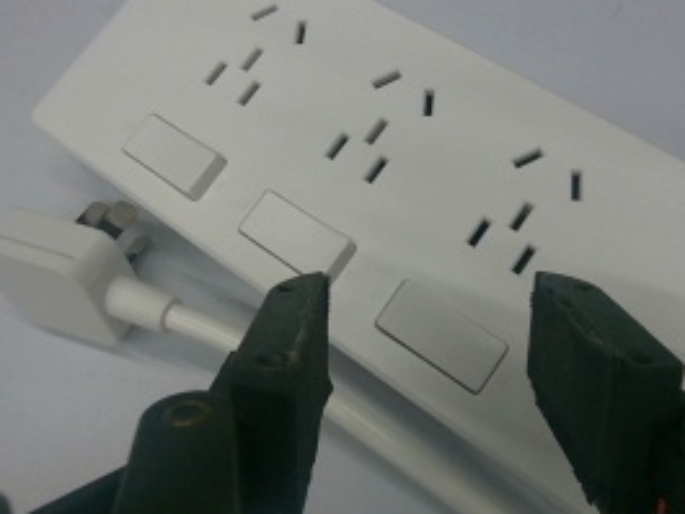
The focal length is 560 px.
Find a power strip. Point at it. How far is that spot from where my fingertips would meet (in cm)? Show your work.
Where the fingertips would meet: at (425, 326), depth ≈ 11.2 cm
Power strip: at (334, 148), depth ≈ 14.7 cm
Forward = object depth - fingertip depth = 14.7 - 11.2 = 3.5 cm
Right of the fingertips ≈ -2.1 cm
Down from the fingertips ≈ -4.4 cm
Distance = √(forward² + right² + down²) = √(3.5² + (-2.1)² + (-4.4)²) = 6.0 cm
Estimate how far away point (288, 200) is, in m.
0.14
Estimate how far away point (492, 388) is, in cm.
12.6
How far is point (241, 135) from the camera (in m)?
0.15
